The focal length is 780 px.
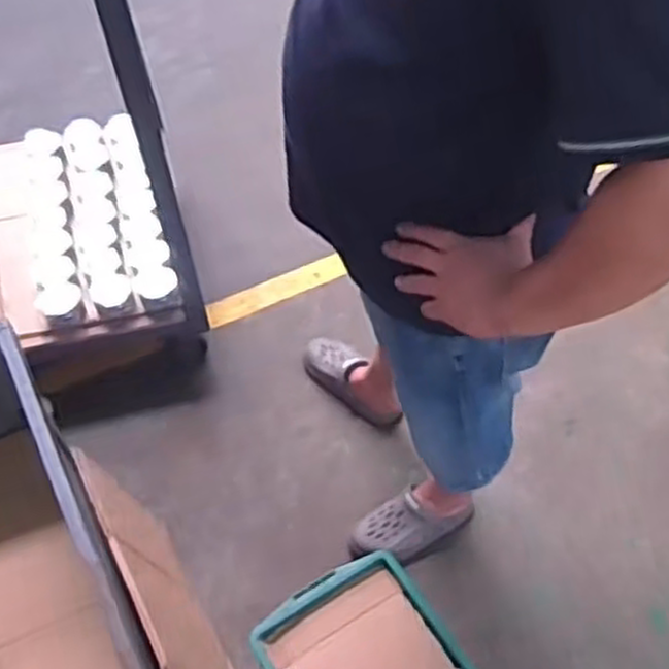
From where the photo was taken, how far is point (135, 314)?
1825 millimetres

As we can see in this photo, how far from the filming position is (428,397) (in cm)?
108.8

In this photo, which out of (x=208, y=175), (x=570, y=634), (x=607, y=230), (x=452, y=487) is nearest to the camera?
(x=607, y=230)

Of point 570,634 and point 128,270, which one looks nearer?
point 570,634

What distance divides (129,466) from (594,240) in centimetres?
134.1

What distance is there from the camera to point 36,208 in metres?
1.98

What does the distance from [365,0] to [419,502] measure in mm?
1061

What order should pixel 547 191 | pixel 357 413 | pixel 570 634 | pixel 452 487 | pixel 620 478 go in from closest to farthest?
pixel 547 191 → pixel 452 487 → pixel 570 634 → pixel 620 478 → pixel 357 413

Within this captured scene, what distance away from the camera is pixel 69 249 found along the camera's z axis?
189.3cm

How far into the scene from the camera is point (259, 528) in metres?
1.68

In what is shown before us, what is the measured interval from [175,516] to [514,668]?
0.78m

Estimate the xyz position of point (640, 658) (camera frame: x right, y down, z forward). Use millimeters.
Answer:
(590, 623, 1383)

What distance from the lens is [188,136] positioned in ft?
7.94

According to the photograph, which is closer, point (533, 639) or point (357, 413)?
point (533, 639)

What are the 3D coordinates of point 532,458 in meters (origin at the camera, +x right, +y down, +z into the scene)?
(0.465, 0.290, 1.774)

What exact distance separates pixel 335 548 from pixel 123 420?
55.7 cm

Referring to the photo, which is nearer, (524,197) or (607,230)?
(607,230)

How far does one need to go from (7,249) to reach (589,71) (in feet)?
5.41

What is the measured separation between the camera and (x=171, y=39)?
2451mm

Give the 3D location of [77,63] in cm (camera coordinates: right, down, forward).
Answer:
(-73.5, -77.2, 254.0)

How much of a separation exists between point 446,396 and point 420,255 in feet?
0.91

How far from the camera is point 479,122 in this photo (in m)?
0.76

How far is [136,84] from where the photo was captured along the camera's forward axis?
137.0 centimetres
